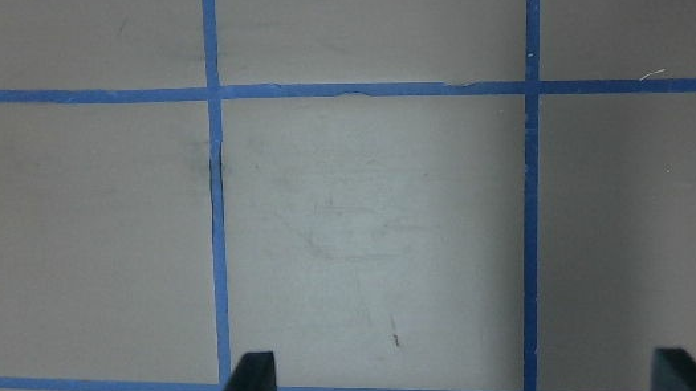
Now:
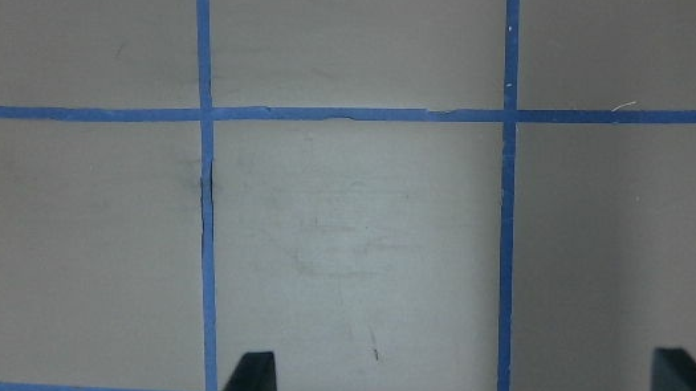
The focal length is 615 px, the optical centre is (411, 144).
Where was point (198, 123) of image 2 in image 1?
[205, 103]
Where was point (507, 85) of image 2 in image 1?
[528, 55]
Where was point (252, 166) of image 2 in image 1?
[263, 146]
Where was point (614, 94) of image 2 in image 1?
[641, 62]
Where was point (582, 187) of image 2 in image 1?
[609, 161]
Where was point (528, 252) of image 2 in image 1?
[553, 230]
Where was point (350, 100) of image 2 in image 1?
[364, 74]
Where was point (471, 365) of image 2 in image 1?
[495, 349]
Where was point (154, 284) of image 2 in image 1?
[163, 272]
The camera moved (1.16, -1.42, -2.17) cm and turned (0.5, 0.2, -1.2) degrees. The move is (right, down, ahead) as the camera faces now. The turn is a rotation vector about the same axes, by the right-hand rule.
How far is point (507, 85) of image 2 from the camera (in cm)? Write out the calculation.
In image 1: (528, 55)
Lens distortion: small
With the camera's turn undone = (528, 55) rotated by (-0.5, -0.2, 1.2) degrees = (527, 63)
Parallax in y = 63 - 85 = -22 px
Pixels from centre = 63 - 144 = -81 px
Depth = (focal length * move down - pixels from centre * move ahead) / parallax = (615 * (-1.42) - (-81) * (-2.17)) / (-22) = (-873.3 - 175.77) / (-22) = -1049.07 / (-22) = 47.7 cm
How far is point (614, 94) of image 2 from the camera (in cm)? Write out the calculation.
In image 1: (641, 62)
Lens distortion: small
With the camera's turn undone = (641, 62) rotated by (-0.5, -0.2, 1.2) degrees = (640, 72)
Parallax in x = 640 - 614 = 26 px
Pixels from centre = 640 - 411 = 229 px
Depth = (focal length * move right - pixels from centre * move ahead) / parallax = (615 * 1.16 - 229 * (-2.17)) / 26 = (713.4 - (-496.93)) / 26 = 1210.33 / 26 = 46.6 cm
